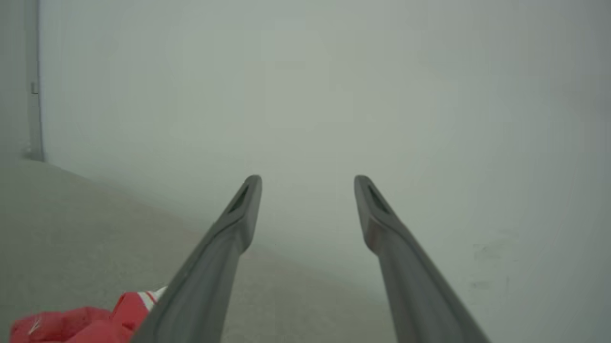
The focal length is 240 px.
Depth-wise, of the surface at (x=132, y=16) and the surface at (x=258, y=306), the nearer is the surface at (x=258, y=306).
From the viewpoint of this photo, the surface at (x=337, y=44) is 506 mm away.
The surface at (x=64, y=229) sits 349 mm from the camera.
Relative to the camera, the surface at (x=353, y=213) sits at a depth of 581 mm.
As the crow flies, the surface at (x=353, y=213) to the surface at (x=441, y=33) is 431 mm.
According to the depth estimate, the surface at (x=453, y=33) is 453 mm from the camera.
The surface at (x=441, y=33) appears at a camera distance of 459 mm.
